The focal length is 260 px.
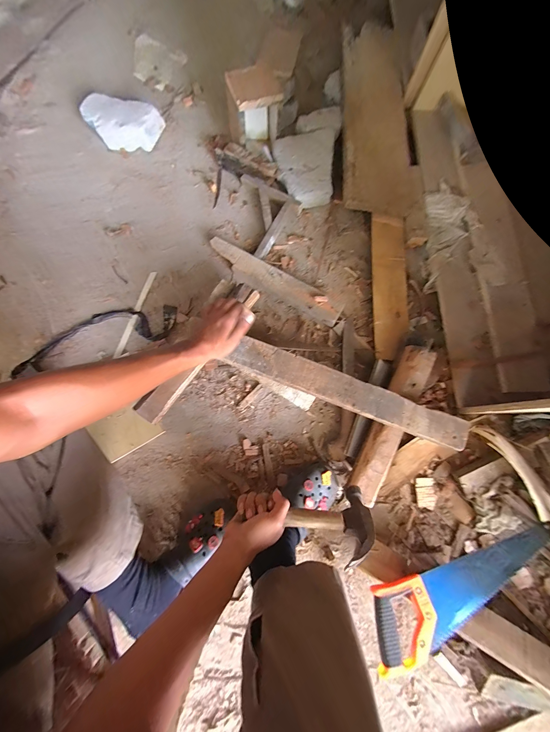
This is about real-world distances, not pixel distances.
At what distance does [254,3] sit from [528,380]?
61.23 inches

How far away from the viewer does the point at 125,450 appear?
591mm

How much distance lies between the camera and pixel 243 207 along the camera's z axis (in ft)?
2.527

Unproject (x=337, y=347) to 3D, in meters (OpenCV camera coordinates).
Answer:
(0.163, -0.047, 0.671)

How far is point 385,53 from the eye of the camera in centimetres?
83.1

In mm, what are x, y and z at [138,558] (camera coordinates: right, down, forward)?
(-246, 346, 457)

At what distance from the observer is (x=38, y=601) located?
334 mm

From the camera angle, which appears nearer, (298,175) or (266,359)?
(266,359)

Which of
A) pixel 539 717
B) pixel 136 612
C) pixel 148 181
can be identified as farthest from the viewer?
pixel 148 181

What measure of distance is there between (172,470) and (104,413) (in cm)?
33.0

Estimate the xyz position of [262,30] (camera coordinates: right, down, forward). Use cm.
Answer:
(-4.3, -116.8, 89.9)

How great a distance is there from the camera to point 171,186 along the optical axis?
2.558ft

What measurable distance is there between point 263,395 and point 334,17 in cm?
142.1

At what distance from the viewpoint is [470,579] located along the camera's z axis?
492 millimetres

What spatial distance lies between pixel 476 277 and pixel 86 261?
1.063 m

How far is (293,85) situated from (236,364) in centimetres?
99.8

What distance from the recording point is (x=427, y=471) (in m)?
0.607

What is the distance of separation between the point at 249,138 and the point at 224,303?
654mm

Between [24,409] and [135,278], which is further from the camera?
[135,278]

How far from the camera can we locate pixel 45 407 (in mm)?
274

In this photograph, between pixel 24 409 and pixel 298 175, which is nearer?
pixel 24 409

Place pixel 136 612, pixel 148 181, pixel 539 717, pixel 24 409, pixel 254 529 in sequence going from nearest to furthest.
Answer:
pixel 24 409, pixel 254 529, pixel 136 612, pixel 539 717, pixel 148 181

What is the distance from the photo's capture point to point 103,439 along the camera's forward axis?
598 millimetres
